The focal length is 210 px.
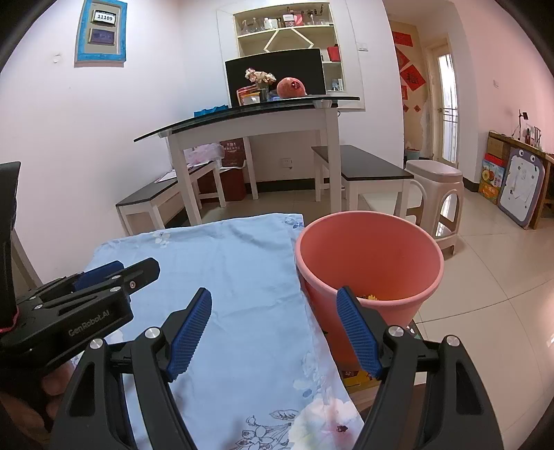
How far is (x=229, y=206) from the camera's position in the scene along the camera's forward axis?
1.883m

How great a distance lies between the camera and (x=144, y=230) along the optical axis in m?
1.235

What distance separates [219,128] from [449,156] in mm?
3187

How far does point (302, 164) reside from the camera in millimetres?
1891

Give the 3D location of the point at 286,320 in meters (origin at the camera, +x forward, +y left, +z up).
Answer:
(0.234, -0.013, -0.099)

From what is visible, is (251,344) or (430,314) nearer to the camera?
(251,344)

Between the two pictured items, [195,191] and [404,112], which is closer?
[195,191]

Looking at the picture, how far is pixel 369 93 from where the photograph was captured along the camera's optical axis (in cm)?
141.7

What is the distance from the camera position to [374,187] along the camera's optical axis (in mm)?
781

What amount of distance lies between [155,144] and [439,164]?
1870 mm

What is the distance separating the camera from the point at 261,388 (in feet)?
0.547

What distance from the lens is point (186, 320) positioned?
8.3cm

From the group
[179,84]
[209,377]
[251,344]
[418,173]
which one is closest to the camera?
[209,377]

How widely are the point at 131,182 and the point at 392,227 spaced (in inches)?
55.62

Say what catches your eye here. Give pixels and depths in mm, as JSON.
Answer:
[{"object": "pink bin", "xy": [371, 263], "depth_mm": 388}]

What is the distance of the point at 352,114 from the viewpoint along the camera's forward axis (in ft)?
5.086

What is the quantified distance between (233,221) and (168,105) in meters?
1.616

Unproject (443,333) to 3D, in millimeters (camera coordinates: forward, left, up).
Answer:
(562, -647, -381)
